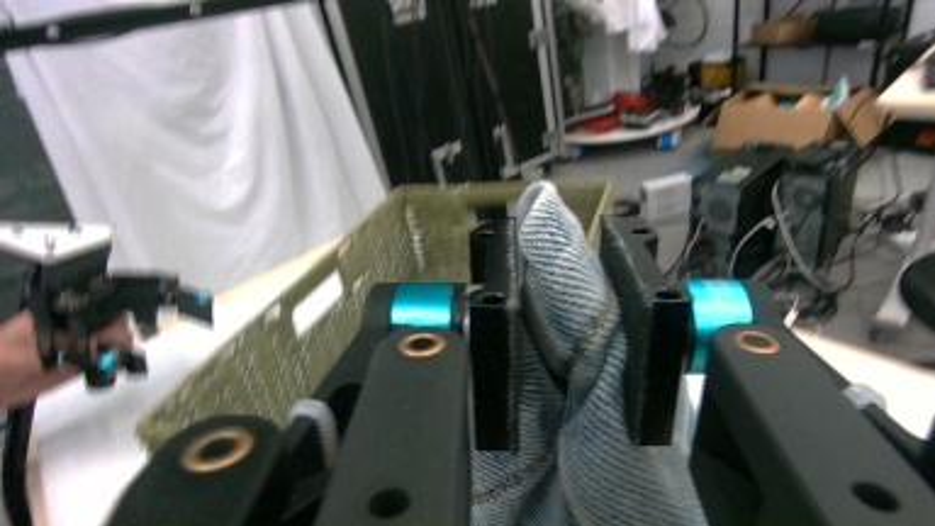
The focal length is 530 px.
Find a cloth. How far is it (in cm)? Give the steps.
Pixel: (205, 144)
Endpoints: (64, 192), (343, 82)
Size in the image = √((343 − 64)² + (192 − 82)²) = 300 px
Actual size ≈ 97.5 cm
Depth = focal length × actual size ÷ size in the image = 530 × 97.5 ÷ 300 = 172.2 cm
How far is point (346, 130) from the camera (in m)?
2.12
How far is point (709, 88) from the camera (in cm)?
307.5
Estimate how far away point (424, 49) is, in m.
2.17
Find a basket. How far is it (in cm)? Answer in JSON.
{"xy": [407, 247], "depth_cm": 65.4}
